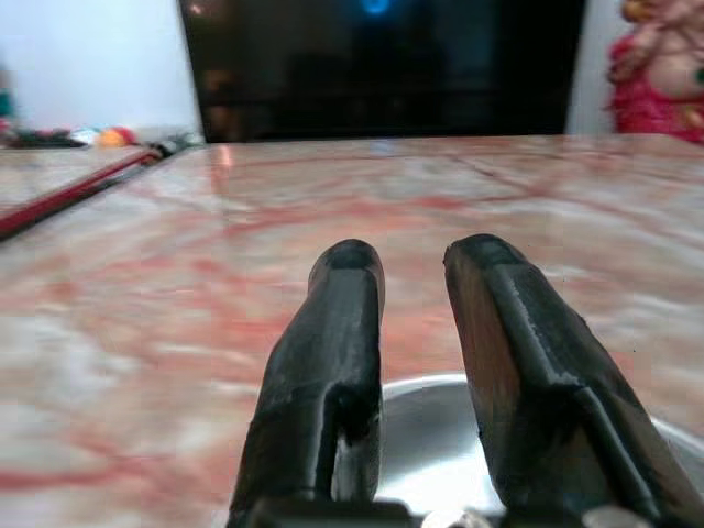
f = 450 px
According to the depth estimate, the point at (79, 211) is 59.4 cm from the camera.
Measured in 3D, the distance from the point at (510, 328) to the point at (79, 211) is 66.4 cm.
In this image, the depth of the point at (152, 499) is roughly 17.7 cm.
